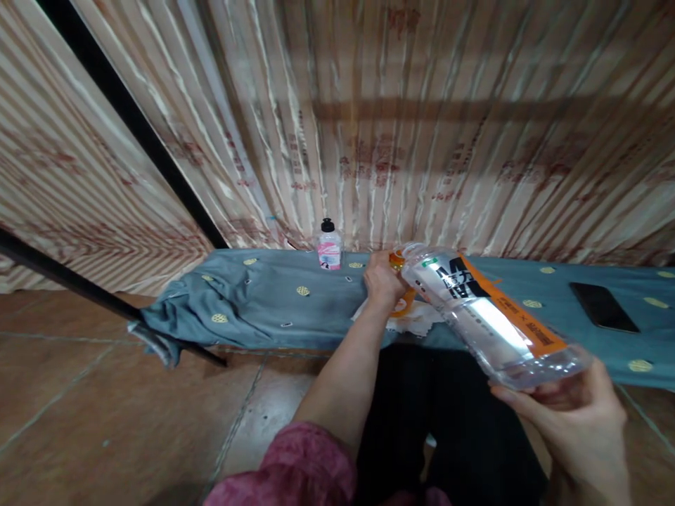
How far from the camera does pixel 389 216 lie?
995mm

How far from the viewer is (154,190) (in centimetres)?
121.7

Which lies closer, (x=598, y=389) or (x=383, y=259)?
(x=598, y=389)

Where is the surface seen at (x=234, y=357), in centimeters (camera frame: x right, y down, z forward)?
(-39.7, 54.1, 88.2)

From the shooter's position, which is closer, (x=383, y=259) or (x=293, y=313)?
(x=383, y=259)

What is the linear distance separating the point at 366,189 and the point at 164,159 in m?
0.639

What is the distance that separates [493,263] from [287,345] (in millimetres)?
659

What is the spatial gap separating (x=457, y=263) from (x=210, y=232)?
0.726 m

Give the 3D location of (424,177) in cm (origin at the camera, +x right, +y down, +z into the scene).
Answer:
(33.4, -37.6, 84.5)

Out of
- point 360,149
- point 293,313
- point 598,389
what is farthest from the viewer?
point 360,149

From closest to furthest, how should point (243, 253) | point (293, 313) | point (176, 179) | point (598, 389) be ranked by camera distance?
point (598, 389), point (293, 313), point (176, 179), point (243, 253)

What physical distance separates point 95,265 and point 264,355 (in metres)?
1.693

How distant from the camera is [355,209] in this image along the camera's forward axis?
101.6 cm

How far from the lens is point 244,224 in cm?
137.2

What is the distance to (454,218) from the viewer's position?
37.88 inches

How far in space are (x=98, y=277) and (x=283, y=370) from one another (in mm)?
1527

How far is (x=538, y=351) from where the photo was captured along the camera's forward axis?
168 mm

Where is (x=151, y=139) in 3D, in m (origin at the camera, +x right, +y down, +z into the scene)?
(-0.399, -0.324, 0.527)

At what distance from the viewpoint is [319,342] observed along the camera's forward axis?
1.574 feet

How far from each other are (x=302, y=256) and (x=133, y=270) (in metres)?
1.509

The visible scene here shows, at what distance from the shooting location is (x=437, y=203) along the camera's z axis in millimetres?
909

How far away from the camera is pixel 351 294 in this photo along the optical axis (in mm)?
586
